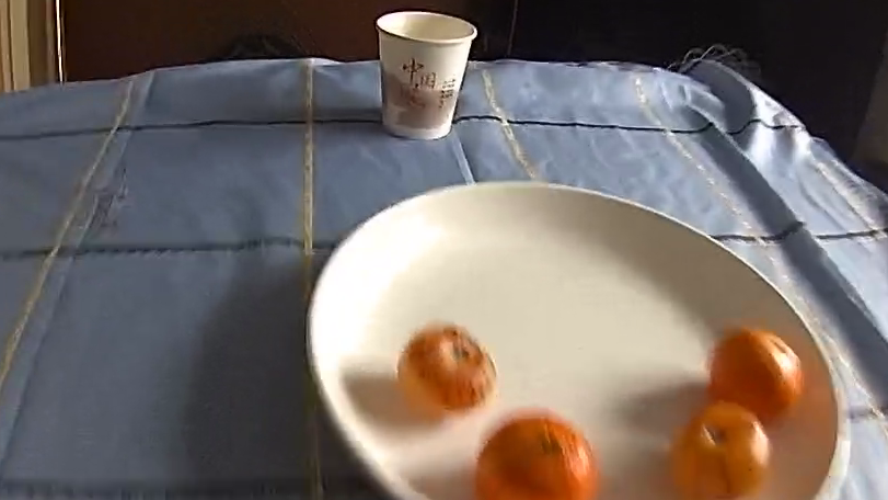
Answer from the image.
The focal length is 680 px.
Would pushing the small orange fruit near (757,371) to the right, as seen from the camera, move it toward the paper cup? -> No
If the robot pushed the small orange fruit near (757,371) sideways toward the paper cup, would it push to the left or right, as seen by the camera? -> Left
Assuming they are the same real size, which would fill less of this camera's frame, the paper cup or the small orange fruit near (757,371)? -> The paper cup
